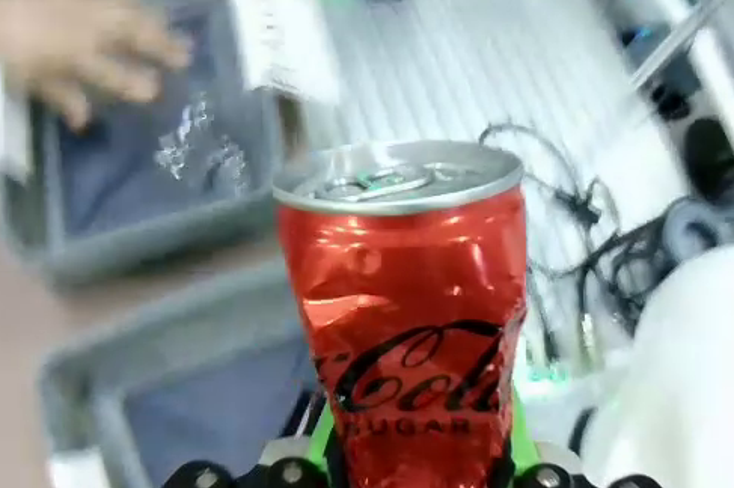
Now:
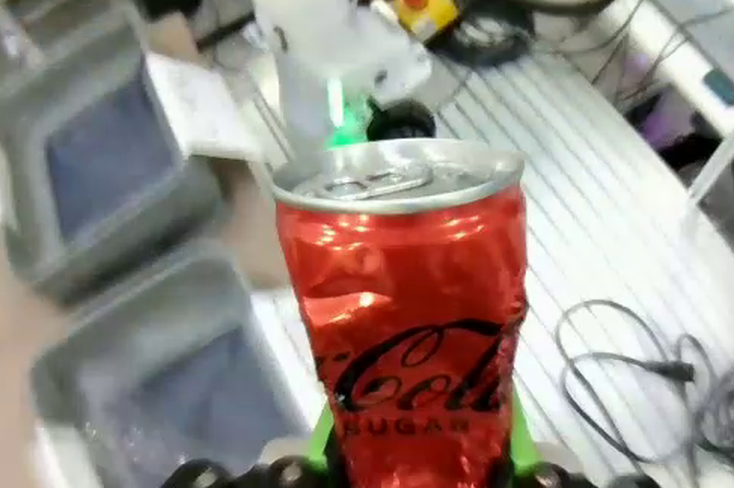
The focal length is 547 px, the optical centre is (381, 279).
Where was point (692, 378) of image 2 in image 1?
[598, 221]
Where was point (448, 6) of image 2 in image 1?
out of view
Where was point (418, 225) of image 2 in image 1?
moved
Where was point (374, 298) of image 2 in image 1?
moved
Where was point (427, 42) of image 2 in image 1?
out of view
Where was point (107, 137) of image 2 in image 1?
out of view
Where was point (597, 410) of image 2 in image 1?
hidden
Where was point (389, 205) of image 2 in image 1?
moved
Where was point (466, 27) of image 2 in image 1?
out of view
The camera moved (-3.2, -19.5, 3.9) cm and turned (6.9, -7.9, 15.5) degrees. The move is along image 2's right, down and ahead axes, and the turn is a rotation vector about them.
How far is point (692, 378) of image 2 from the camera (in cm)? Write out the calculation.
Same point in image 1: (598, 221)
Lens distortion: too large to triangulate
Estimated depth ≈ 56.7 cm
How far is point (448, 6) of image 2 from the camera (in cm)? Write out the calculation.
Same point in image 1: out of view, so can't triangulate
Estimated depth ≈ 74.7 cm
